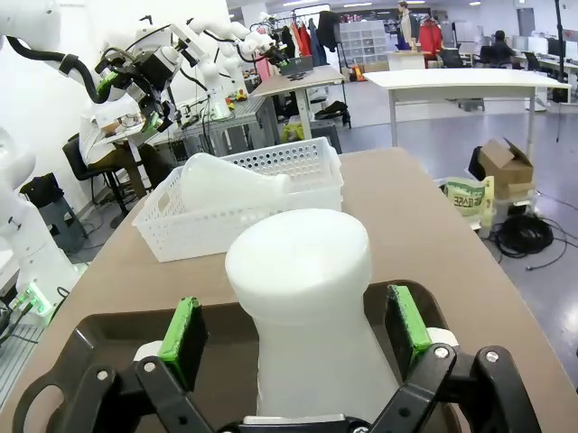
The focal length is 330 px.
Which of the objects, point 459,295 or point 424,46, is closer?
point 459,295

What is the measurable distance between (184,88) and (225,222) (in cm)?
251.4

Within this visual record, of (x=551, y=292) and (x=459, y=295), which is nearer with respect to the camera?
(x=459, y=295)

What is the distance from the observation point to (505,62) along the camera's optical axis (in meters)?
4.303

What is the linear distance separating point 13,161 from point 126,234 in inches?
12.77

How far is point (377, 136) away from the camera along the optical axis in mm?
3259

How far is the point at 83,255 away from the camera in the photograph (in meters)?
2.314

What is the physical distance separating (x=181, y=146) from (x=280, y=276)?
2423mm

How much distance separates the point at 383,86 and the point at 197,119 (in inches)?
50.61

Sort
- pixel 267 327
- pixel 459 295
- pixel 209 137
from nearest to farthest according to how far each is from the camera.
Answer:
pixel 267 327, pixel 459 295, pixel 209 137

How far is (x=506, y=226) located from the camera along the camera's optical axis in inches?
59.75

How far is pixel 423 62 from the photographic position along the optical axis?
4359 millimetres

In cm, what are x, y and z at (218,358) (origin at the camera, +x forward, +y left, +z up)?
(28.5, 6.7, -12.5)

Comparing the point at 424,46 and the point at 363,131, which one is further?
the point at 424,46

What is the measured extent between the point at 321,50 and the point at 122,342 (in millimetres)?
3906

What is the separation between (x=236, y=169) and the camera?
19.74 inches

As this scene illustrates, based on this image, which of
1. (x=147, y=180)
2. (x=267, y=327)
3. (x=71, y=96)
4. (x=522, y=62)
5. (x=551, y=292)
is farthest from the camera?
(x=522, y=62)

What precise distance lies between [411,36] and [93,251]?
5.472 metres

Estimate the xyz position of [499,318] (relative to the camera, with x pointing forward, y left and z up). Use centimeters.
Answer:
(25.2, -19.6, -8.8)

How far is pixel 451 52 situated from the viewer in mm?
4265

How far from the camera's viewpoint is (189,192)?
499 millimetres

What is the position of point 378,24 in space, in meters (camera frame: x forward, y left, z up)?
(5.236, -1.693, 3.794)

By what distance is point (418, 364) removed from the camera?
89mm
